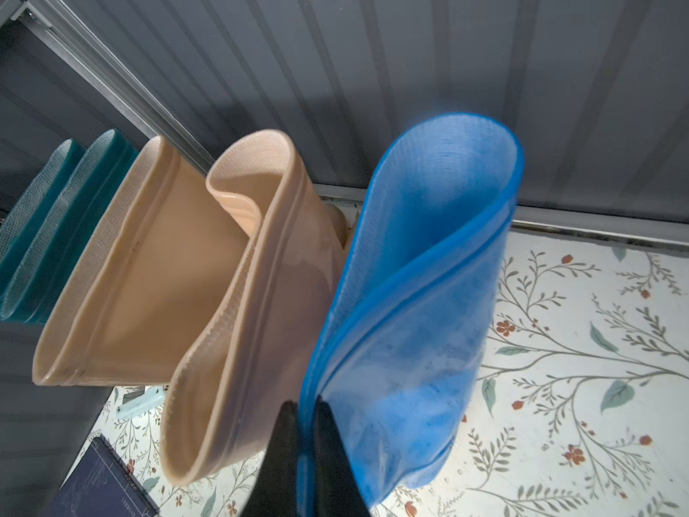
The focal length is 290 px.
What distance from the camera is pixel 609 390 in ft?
0.937

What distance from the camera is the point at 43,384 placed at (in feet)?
0.479

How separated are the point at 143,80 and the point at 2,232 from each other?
1.035 feet

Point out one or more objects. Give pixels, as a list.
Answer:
- blue boot (423,313)

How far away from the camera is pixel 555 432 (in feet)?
0.933

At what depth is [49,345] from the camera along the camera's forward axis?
0.158 m

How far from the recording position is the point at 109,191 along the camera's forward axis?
227mm

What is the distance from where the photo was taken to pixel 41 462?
44.5 centimetres

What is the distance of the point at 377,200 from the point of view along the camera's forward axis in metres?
0.104

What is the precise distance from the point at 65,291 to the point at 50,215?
9.6cm

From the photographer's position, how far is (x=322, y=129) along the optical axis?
39.0 centimetres

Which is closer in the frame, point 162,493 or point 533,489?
point 533,489

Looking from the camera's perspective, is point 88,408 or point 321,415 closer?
point 321,415

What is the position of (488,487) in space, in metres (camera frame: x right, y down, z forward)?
(0.127, 0.192, 0.283)

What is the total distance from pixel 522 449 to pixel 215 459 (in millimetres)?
291

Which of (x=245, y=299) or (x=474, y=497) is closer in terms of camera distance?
(x=245, y=299)

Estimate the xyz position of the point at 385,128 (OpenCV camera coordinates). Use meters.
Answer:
(0.046, -0.144, 0.351)

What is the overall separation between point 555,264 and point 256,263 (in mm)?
335
